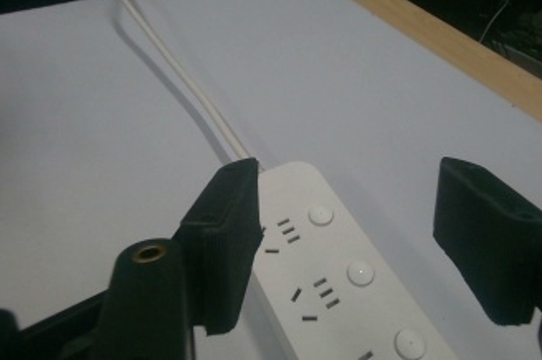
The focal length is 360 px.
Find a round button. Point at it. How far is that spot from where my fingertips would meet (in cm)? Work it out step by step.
Where the fingertips would meet: at (336, 182), depth ~ 11.2 cm
Round button: at (410, 339), depth ~ 17.6 cm
Forward = object depth - fingertip depth = 17.6 - 11.2 = 6.4 cm
Right of the fingertips ~ 4.1 cm
Down from the fingertips ~ 8.1 cm
Total distance = sqrt(forward**2 + right**2 + down**2) = sqrt(6.4**2 + 4.1**2 + 8.1**2) = 11.1 cm
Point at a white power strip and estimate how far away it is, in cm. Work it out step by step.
Position in the image: (344, 312)
Edges: (274, 328), (378, 251)
Apparent size = sqrt((378 - 274)**2 + (328 - 251)**2) = 129 px
Real size ~ 7.0 cm
Depth = focal length * real size / apparent size = 360 * 7.0 / 129 = 19.5 cm
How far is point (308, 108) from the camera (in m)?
0.324
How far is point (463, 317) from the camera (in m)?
0.217
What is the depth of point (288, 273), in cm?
19.4
